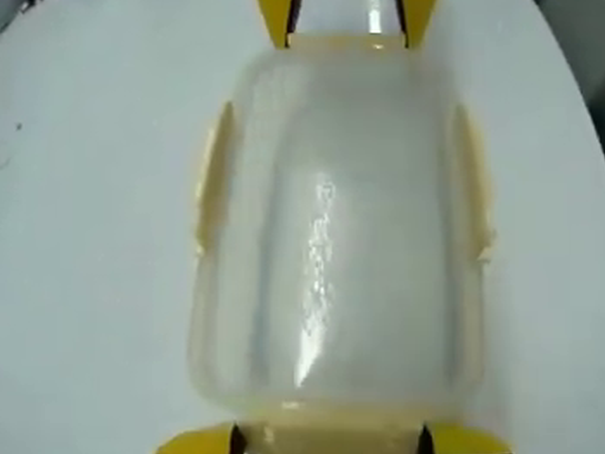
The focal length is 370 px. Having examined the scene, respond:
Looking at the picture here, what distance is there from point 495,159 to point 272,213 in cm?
13.9

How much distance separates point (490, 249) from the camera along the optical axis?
0.594ft

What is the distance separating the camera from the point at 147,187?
0.253m

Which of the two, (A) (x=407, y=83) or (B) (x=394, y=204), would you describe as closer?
(B) (x=394, y=204)

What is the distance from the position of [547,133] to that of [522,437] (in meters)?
0.190

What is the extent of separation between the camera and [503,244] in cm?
18.1

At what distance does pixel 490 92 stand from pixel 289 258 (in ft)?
0.593

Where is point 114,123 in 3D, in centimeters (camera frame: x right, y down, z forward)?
(-17.2, -9.6, 29.6)

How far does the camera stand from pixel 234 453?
0.279 feet

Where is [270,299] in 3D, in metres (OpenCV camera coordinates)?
(-0.016, 0.036, 0.181)

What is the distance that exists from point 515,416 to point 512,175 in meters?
0.140

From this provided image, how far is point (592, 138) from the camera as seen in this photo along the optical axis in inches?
7.57

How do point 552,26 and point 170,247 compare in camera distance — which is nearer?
point 170,247

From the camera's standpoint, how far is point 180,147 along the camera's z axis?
26.0 cm

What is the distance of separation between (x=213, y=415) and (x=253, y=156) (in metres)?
0.156

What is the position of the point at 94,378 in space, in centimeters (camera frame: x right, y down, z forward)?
(-14.2, 9.8, 20.3)

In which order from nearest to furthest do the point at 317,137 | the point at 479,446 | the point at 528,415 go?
1. the point at 479,446
2. the point at 528,415
3. the point at 317,137

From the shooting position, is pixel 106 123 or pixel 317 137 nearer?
pixel 317 137

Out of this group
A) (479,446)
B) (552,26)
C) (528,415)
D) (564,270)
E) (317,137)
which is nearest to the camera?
(479,446)

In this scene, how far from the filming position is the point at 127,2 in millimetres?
424

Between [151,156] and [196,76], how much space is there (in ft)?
0.274

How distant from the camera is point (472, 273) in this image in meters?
0.176

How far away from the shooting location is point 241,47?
295mm
